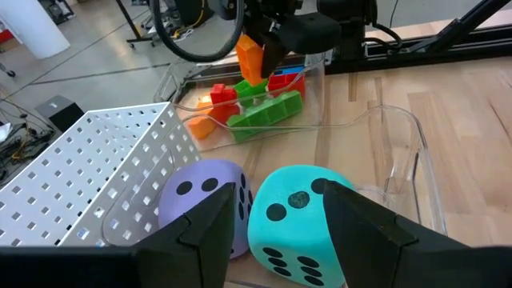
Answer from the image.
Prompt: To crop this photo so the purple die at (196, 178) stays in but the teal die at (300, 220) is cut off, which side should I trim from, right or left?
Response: right

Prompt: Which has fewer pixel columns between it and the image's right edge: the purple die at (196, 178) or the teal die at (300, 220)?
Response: the teal die

